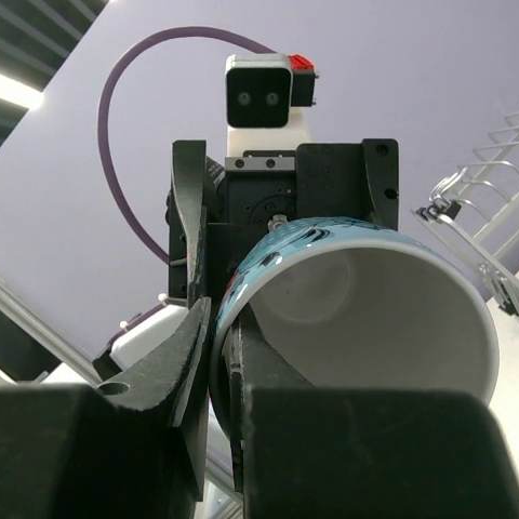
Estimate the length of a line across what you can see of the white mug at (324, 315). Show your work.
Real span ≈ 8.0 cm
Endpoints: (217, 324), (484, 304)
Span in pixels = √((484 - 217)² + (324 - 304)²) = 268 px
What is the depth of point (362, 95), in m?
0.746
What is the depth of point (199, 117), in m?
0.773
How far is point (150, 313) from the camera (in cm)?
54.1
